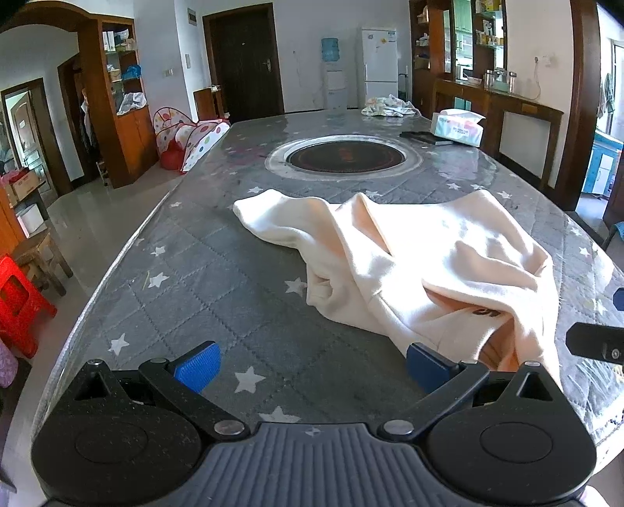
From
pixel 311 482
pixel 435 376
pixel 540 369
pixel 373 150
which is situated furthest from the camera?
pixel 373 150

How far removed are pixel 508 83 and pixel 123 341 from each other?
268.5 cm

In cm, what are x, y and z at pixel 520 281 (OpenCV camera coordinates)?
(18.1, 0.7, 20.7)

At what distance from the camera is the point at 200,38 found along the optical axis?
295.0 centimetres

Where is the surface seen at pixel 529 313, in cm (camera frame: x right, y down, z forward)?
(13.8, 2.6, 14.7)

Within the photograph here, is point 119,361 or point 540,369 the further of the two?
point 119,361

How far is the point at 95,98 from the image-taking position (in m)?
2.015

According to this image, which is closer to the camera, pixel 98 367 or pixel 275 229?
pixel 98 367

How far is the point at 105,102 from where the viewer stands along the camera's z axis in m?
2.092

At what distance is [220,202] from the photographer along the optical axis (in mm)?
426

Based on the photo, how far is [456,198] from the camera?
382 mm

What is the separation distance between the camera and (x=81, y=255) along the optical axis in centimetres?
170.4

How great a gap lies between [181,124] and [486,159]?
3568 mm

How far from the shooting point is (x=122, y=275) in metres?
0.304

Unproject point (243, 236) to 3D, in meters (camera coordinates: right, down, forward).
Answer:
(-0.085, -0.044, 0.339)

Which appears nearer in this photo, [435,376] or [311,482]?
[311,482]

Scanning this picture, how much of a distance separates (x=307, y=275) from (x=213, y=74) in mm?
4643

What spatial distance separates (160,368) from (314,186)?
38.8 centimetres

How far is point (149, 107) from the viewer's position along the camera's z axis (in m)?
2.863

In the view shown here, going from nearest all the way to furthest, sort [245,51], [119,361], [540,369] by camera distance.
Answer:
1. [540,369]
2. [119,361]
3. [245,51]

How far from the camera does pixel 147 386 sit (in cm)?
7.8

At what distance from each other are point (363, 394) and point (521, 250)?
0.248 meters

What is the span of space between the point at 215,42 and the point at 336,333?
4893 millimetres
